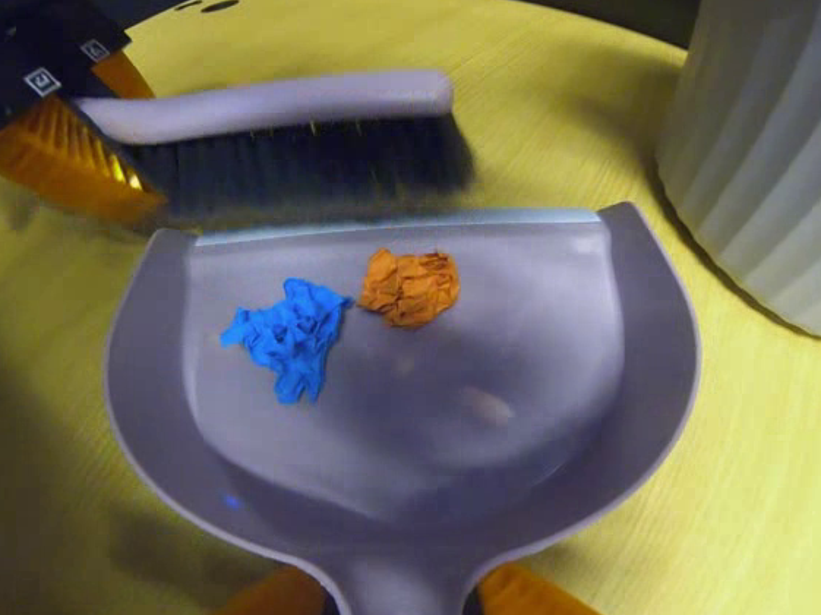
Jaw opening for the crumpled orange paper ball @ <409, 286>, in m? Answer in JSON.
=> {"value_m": 0.037}
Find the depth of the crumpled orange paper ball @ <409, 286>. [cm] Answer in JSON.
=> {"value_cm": 17.0}
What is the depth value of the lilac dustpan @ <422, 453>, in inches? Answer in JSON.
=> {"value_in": 6.0}
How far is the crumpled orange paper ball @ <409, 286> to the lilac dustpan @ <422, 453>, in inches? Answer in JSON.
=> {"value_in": 2.7}
